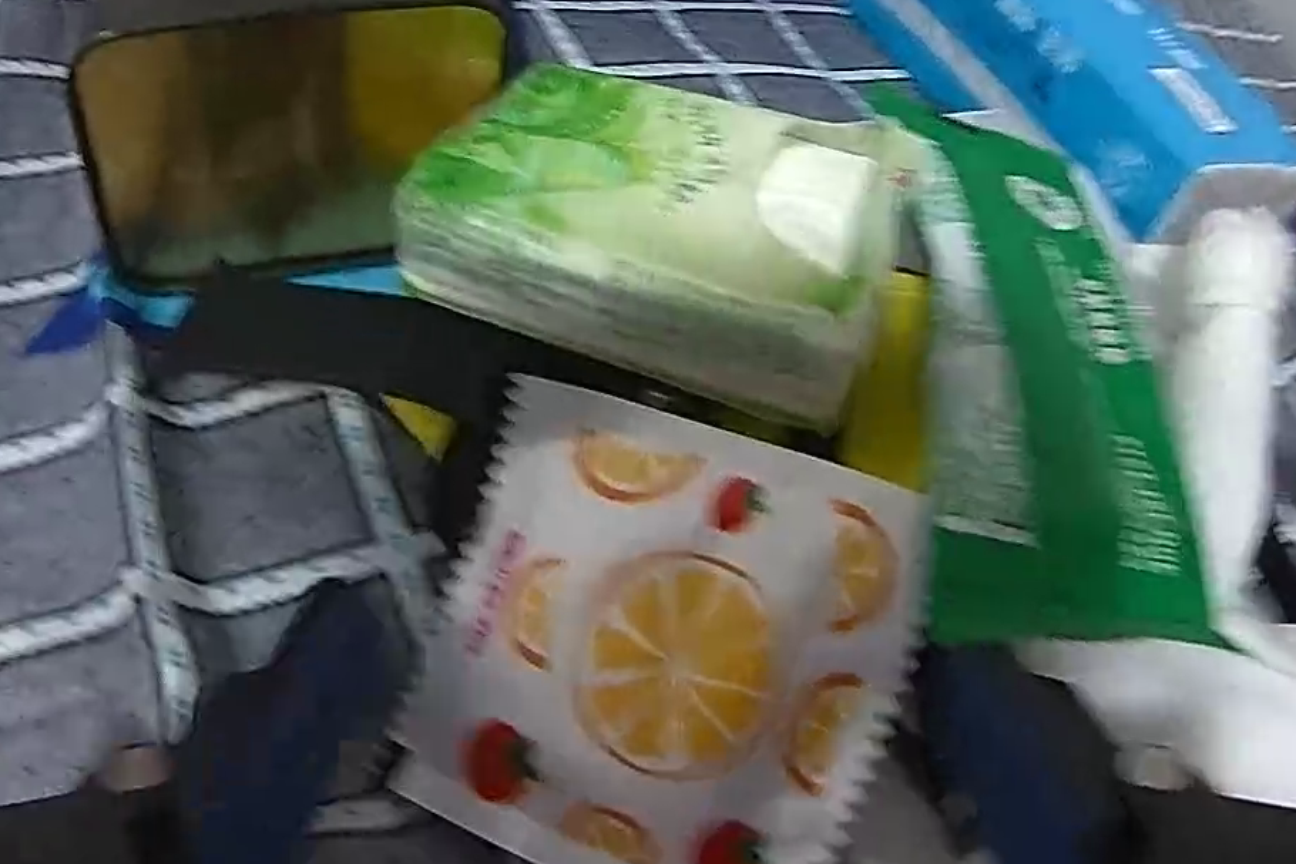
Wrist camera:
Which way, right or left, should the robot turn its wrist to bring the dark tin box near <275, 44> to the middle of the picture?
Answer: left
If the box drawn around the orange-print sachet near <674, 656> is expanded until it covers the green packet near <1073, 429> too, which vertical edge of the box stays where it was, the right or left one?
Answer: left
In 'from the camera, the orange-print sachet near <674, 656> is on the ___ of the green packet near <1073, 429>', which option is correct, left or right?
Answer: left
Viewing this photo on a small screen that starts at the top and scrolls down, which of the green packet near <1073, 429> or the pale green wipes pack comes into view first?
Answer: the pale green wipes pack
